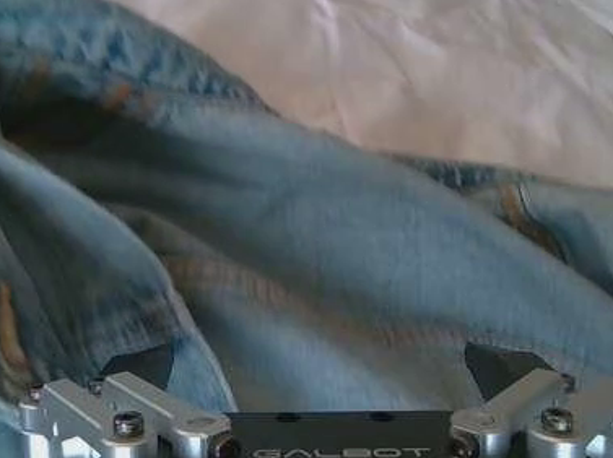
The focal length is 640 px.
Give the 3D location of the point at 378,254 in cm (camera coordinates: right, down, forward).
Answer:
(3.9, 1.4, 35.1)

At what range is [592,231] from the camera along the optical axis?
354 millimetres

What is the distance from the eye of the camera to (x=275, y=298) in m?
0.302

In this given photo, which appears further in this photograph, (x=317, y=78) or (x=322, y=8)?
(x=322, y=8)

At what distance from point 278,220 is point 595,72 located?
2.269 feet

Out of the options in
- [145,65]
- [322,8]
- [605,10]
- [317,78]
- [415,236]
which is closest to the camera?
[145,65]

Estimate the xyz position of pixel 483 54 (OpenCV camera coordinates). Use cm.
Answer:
(19.9, -19.7, 71.8)

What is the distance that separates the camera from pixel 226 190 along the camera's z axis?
325 mm

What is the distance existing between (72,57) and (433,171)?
235 millimetres

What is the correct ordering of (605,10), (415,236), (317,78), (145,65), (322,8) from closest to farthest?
1. (145,65)
2. (415,236)
3. (317,78)
4. (322,8)
5. (605,10)

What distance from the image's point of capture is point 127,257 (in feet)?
0.783

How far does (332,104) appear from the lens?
0.526 meters

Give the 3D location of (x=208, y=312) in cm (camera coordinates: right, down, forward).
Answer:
(-4.4, 3.8, 28.9)

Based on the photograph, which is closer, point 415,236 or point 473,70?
point 415,236

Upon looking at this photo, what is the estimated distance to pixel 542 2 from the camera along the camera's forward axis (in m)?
1.141

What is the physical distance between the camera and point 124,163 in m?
0.309

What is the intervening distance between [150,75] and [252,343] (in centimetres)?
13.0

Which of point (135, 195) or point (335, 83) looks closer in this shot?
point (135, 195)

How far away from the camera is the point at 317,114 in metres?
0.503

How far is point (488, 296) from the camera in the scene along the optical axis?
0.355 m

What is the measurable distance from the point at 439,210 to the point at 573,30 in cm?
82.9

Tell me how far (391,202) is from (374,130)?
0.594 feet

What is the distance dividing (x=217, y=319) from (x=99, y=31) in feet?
0.446
